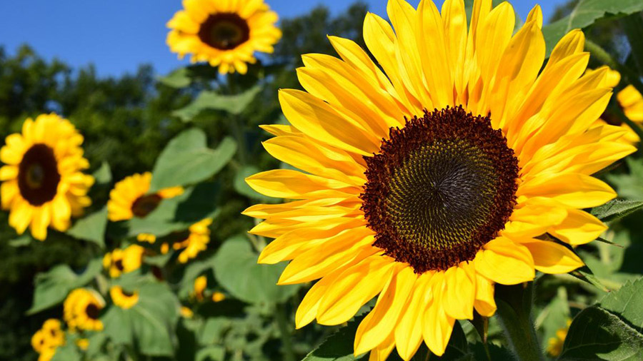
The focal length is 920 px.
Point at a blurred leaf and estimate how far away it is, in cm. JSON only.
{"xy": [175, 212], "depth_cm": 123.3}
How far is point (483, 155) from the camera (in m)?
0.71
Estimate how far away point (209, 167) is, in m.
1.19
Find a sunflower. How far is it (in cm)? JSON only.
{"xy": [136, 197], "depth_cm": 159.3}
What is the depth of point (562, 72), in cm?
66.7
